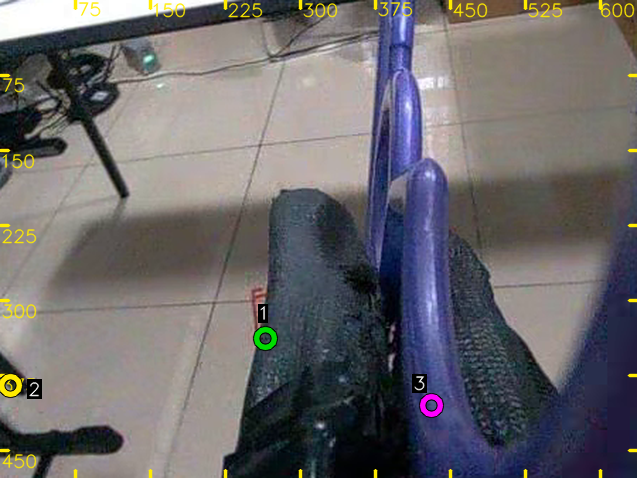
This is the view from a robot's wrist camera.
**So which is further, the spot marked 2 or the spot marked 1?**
Of the spot marked 2 and the spot marked 1, the more distant from the viewpoint is the spot marked 2.

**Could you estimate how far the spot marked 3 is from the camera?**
The distance between the lens and the spot marked 3 is 6.0 cm.

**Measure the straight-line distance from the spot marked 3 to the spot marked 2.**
Measured point to point, the spot marked 3 and the spot marked 2 are 119.4 cm apart.

